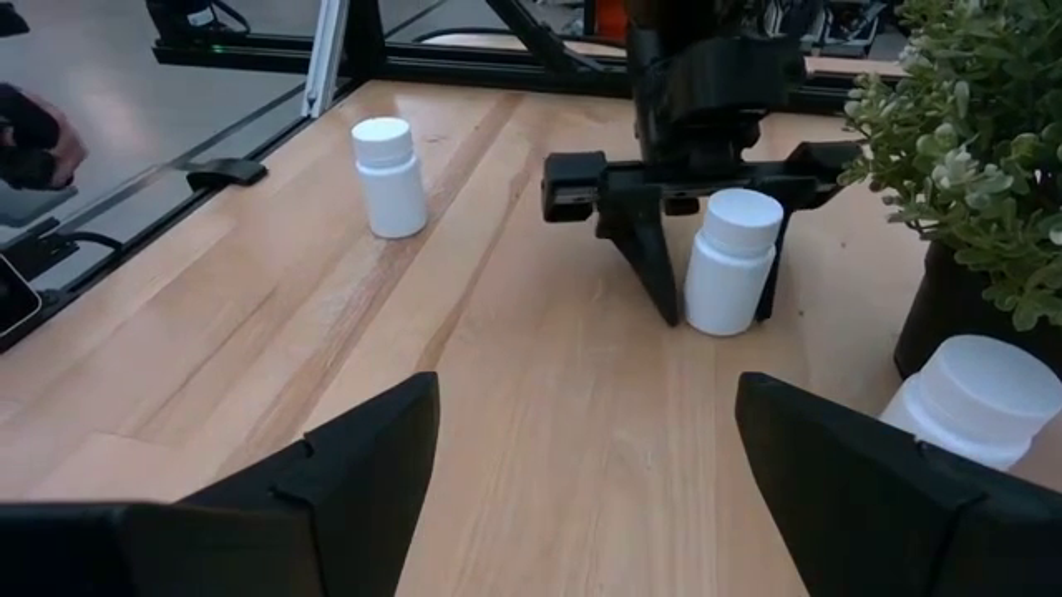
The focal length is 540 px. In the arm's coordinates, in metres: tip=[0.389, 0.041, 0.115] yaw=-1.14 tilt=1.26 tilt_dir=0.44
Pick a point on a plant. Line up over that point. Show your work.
Plant: pixel (959, 130)
Spot straight below the gripper: below the image
Offset right in the image ≈ 0.131 m
Offset up in the image ≈ 0.101 m
Image right, in the arm's axes = (cos(yaw), sin(yaw)) = (cos(-1.14), sin(-1.14)) = (0.418, -0.909)
Image up, in the arm's axes = (-sin(yaw), cos(yaw)) = (0.909, 0.418)
Move = offset right × image right + offset up × image up = 0.131 × (0.418, -0.909) + 0.101 × (0.909, 0.418) = (0.147, -0.077) m
New position = tip + move = (0.389, 0.041) + (0.147, -0.077) = (0.536, -0.036) m
Length of the move = √(0.147² + (-0.077)²) = 0.166 m
Already lined up (within 0.02 m)? 0.166 ≥ 0.02, so no
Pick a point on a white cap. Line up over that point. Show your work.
White cap: pixel (742, 221)
Spot straight below the gripper: below the image
Offset right in the image ≈ 0.086 m
Offset up in the image ≈ 0.146 m
Image right, in the arm's axes = (cos(yaw), sin(yaw)) = (cos(-1.14), sin(-1.14)) = (0.418, -0.909)
Image up, in the arm's axes = (-sin(yaw), cos(yaw)) = (0.909, 0.418)
Move = offset right × image right + offset up × image up = 0.086 × (0.418, -0.909) + 0.146 × (0.909, 0.418) = (0.169, -0.017) m
New position = tip + move = (0.389, 0.041) + (0.169, -0.017) = (0.558, 0.024) m
Length of the move = √(0.169² + (-0.017)²) = 0.170 m
Already lined up (within 0.02 m)? 0.170 ≥ 0.02, so no
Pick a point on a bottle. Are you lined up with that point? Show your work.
Bottle: pixel (732, 259)
Spot straight below the gripper: below the image
Offset right in the image ≈ 0.084 m
Offset up in the image ≈ 0.144 m
Image right, in the arm's axes = (cos(yaw), sin(yaw)) = (cos(-1.14), sin(-1.14)) = (0.418, -0.909)
Image up, in the arm's axes = (-sin(yaw), cos(yaw)) = (0.909, 0.418)
Move = offset right × image right + offset up × image up = 0.084 × (0.418, -0.909) + 0.144 × (0.909, 0.418) = (0.166, -0.016) m
New position = tip + move = (0.389, 0.041) + (0.166, -0.016) = (0.555, 0.025) m
Length of the move = √(0.166² + (-0.016)²) = 0.167 m
Lined up (within 0.02 m)? 0.167 ≥ 0.02, so no
